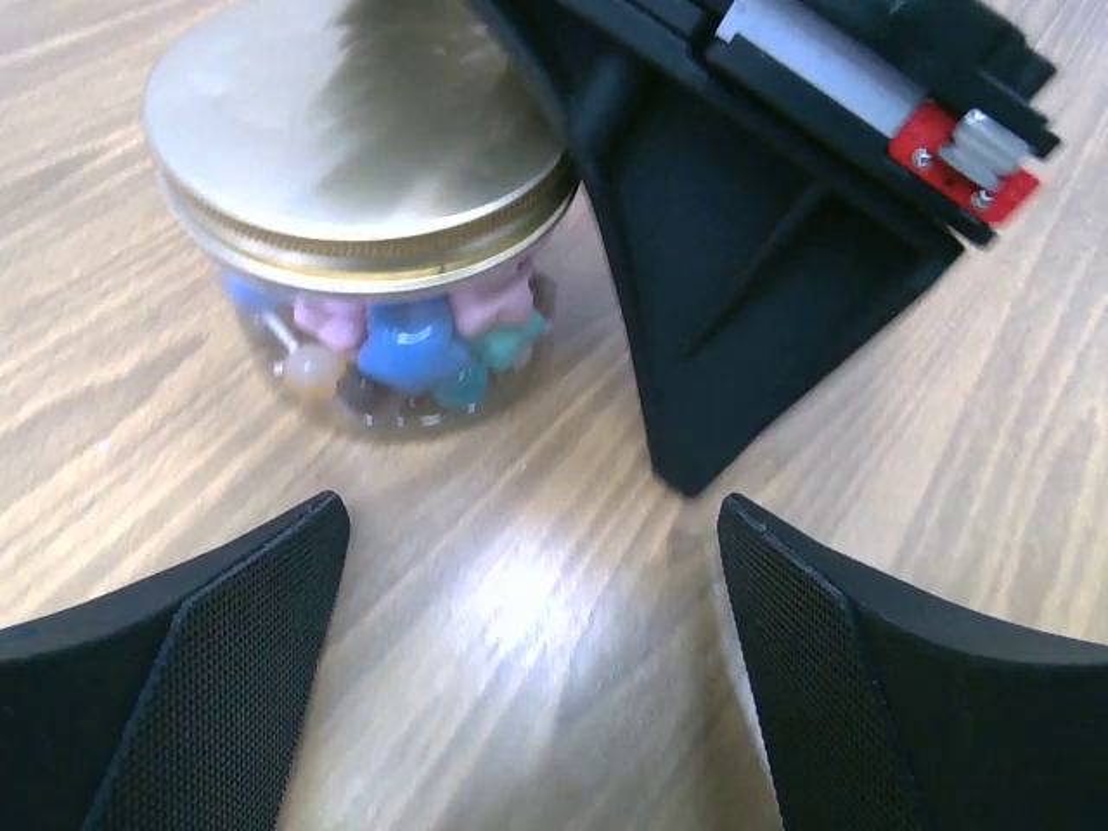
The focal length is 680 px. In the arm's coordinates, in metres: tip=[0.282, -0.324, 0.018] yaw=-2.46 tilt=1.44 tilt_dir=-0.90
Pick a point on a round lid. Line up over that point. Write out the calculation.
Round lid: at (367, 139)
Going straight down, the gripper lands at: (527, 527)
Offset right in the picture ≈ -0.034 m
Offset up in the picture ≈ 0.044 m
Picture right, in the arm's axes = (cos(yaw), sin(yaw)) = (cos(-2.46), sin(-2.46)) = (-0.777, -0.630)
Picture up, in the arm's axes = (-sin(yaw), cos(yaw)) = (0.630, -0.777)
Move = offset right × picture right + offset up × picture up = -0.034 × (-0.777, -0.630) + 0.044 × (0.630, -0.777) = (0.054, -0.013) m
Target = tip + move = (0.282, -0.324) + (0.054, -0.013) = (0.336, -0.337) m
Length of the move = √(0.054² + (-0.013)²) = 0.056 m
Lined up before the move (within 0.02 m)? 0.056 ≥ 0.02, so no
